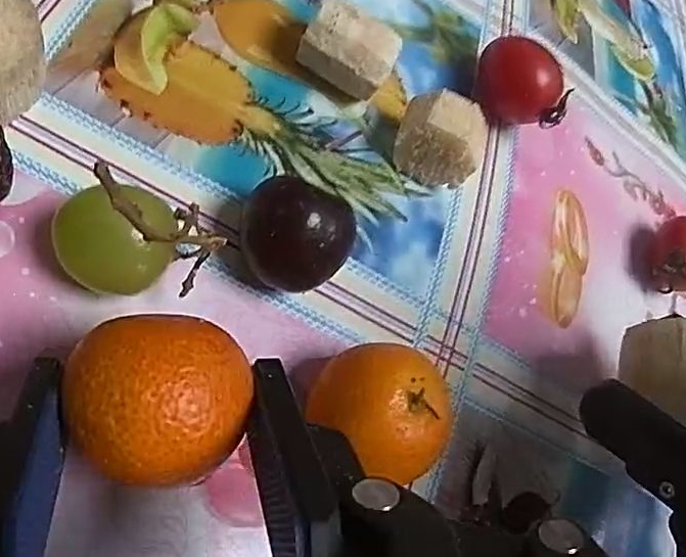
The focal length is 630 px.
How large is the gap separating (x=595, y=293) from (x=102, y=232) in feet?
0.56

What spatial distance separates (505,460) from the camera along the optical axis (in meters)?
0.18

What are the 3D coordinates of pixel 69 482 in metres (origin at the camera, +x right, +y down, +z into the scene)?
(-0.055, 0.045, 0.120)

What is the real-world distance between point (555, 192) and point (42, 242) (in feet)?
0.57

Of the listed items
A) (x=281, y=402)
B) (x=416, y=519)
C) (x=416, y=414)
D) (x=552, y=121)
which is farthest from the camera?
(x=552, y=121)

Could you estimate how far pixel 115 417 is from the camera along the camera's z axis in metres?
0.10

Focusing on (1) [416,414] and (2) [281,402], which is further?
(1) [416,414]

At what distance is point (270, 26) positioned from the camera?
18.4cm

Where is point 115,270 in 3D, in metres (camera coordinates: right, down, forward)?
(-0.047, -0.001, 0.124)

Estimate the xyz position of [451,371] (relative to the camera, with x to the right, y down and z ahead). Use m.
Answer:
(0.032, 0.026, 0.177)

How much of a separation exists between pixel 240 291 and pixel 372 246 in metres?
0.04

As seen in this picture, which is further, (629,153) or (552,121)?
(629,153)

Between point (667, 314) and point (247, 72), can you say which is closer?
point (247, 72)

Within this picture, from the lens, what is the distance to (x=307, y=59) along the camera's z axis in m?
0.17

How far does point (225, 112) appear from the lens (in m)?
0.17

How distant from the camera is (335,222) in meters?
0.15

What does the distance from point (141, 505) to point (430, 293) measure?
9.8 cm

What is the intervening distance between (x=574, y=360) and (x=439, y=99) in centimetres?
9.7

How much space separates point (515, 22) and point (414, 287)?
138mm

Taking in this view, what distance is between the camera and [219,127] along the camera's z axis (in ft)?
0.54

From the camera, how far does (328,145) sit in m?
0.18

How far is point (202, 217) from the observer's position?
0.15 metres

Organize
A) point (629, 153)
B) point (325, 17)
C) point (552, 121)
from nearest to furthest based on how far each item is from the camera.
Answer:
point (325, 17) < point (552, 121) < point (629, 153)
